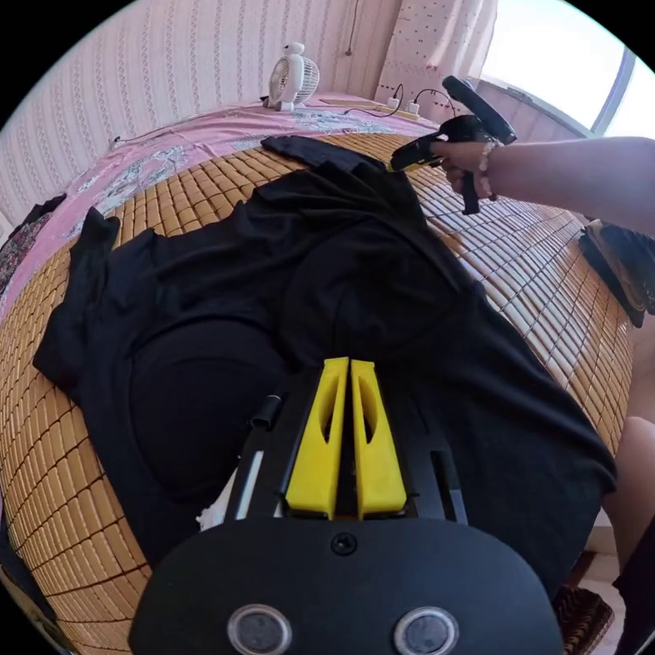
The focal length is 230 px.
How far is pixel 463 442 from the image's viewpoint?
175 mm

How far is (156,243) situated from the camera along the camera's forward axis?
0.31 meters

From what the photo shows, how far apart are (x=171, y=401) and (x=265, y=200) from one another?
0.30 meters

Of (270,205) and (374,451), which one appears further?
(270,205)

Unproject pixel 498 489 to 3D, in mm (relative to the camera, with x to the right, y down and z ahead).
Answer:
(165, 154, 150)

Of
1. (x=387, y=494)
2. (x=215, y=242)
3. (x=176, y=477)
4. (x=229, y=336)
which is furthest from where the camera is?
(x=215, y=242)

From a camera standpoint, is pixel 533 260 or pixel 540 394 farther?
pixel 533 260

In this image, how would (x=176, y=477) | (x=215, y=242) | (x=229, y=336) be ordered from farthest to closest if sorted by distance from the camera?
1. (x=215, y=242)
2. (x=229, y=336)
3. (x=176, y=477)

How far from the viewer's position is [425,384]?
0.685 feet

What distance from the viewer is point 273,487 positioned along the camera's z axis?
5.8 cm

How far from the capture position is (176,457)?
0.523ft

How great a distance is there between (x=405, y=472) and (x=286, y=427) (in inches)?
1.76

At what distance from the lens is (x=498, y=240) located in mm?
389

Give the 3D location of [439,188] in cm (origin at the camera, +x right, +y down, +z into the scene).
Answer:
(25.6, -34.5, 47.5)

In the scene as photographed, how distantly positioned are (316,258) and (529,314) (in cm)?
34.0

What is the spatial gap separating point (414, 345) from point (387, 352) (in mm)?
29

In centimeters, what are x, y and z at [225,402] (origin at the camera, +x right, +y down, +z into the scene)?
(-9.2, 6.3, 18.9)

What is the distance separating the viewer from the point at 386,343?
0.22 metres

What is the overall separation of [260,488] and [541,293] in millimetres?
512

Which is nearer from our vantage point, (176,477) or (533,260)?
(176,477)

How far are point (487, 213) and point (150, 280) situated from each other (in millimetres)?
677

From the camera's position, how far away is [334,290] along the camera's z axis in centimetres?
25.2

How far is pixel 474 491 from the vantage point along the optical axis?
152mm
